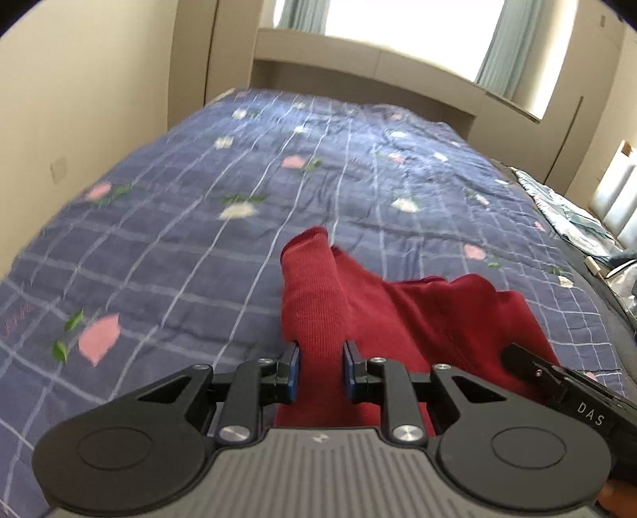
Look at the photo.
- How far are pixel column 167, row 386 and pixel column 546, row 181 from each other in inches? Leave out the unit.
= 94.3
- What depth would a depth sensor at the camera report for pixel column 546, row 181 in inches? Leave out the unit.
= 63.7
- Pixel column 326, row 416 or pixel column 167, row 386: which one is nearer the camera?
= pixel column 167, row 386
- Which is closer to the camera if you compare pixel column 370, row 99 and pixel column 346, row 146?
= pixel column 346, row 146
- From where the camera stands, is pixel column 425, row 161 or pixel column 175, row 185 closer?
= pixel column 175, row 185
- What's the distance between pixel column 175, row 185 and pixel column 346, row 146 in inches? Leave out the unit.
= 17.1
